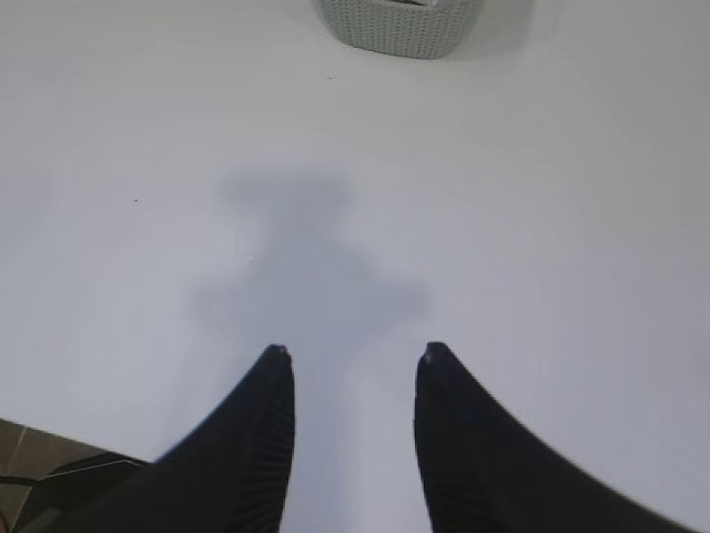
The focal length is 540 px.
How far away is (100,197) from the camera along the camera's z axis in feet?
1.470

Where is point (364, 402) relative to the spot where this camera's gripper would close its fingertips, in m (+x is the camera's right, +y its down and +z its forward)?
(0.007, 0.089, 0.276)

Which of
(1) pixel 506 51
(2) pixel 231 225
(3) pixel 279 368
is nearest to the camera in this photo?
(3) pixel 279 368

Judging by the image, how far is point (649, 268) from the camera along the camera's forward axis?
43.2 centimetres

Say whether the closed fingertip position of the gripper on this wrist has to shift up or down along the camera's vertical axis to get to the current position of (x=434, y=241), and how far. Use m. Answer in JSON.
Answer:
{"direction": "up", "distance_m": 0.028}

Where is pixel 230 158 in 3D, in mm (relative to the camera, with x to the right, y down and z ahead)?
(-107, -73, 461)

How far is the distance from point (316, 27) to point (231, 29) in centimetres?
7.8

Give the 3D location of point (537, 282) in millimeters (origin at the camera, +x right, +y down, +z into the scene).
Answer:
(141, 30, 427)

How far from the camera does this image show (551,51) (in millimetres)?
499

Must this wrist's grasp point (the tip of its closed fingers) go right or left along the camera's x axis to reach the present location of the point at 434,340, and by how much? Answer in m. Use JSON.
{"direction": "right", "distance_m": 0.060}

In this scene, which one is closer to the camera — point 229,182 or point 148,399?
point 148,399

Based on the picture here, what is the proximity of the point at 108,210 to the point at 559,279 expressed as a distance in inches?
14.37

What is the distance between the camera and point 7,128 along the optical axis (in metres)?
0.468

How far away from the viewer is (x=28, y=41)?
1.631ft

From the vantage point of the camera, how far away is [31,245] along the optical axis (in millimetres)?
435

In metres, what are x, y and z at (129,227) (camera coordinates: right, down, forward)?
(-0.183, -0.014, 0.440)

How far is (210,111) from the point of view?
475mm

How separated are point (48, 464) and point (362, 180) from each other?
43.26 inches

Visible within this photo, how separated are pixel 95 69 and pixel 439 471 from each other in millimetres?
503

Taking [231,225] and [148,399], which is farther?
[231,225]

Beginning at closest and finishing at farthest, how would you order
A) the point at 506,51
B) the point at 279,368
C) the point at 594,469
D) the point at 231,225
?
the point at 279,368
the point at 594,469
the point at 231,225
the point at 506,51

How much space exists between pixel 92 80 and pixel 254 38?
147mm

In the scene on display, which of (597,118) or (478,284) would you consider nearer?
(478,284)

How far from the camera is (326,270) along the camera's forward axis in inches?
16.90

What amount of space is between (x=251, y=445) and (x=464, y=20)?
1.374 ft

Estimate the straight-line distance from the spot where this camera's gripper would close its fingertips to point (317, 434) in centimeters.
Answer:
29.2

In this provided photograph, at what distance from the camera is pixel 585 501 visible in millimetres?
65
